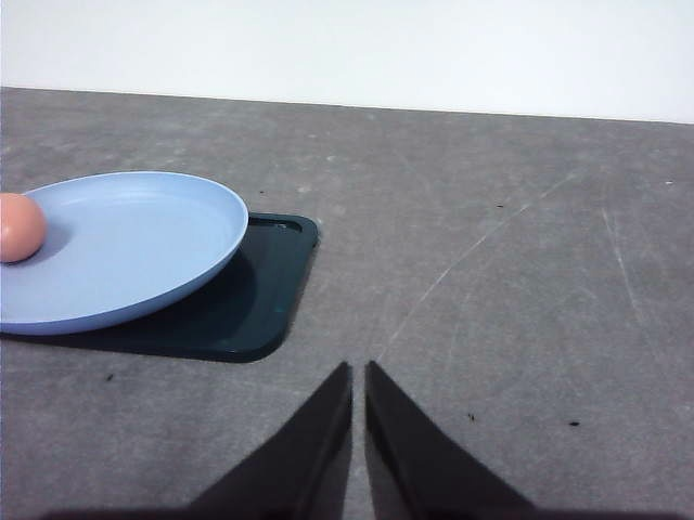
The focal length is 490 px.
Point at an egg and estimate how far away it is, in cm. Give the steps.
Pixel: (23, 221)
Opposite edges: (23, 195), (23, 259)
Size in the image = 259 - 195 = 64 px
Actual size ≈ 4.6 cm
Distance = focal length × actual size / size in the image = 490 × 4.6 / 64 = 35.2 cm
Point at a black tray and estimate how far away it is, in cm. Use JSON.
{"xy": [234, 320], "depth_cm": 30.8}
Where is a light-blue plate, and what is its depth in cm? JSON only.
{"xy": [136, 238], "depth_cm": 37.4}
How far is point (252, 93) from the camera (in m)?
0.715
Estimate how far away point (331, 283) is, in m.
0.352
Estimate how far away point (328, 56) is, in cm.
68.0
